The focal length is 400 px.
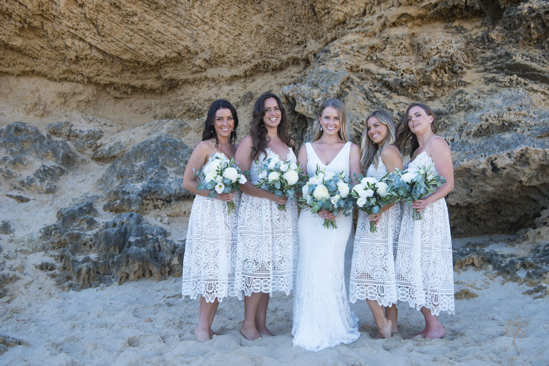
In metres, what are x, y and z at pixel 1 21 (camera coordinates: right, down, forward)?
(-4.92, -2.91, 7.30)

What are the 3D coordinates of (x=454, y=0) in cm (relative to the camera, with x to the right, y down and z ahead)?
(260, -264, 586)

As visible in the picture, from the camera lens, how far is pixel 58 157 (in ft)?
23.7

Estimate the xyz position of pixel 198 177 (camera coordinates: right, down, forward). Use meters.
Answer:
(-0.73, -0.05, 3.92)

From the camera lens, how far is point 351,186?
3.83 m

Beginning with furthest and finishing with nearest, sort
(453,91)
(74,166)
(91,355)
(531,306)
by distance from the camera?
(74,166) → (453,91) → (531,306) → (91,355)

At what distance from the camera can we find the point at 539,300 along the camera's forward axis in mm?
4215

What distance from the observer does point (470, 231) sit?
6105mm

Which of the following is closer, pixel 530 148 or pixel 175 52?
pixel 530 148

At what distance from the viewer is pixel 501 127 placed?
5.30 m

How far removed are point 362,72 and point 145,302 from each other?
450 centimetres

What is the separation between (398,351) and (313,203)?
1.43 metres

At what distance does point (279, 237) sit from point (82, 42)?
620 cm

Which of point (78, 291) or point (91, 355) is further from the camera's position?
point (78, 291)

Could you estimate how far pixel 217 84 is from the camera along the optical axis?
804cm

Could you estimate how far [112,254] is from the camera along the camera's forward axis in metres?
5.52

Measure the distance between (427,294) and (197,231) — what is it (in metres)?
2.21

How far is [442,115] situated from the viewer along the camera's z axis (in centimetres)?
584

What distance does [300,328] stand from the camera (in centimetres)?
364

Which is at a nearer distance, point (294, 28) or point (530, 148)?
point (530, 148)

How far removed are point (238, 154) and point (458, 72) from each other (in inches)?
149

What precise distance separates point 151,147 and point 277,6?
3422 mm

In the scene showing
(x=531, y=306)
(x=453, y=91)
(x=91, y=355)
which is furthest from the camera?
(x=453, y=91)
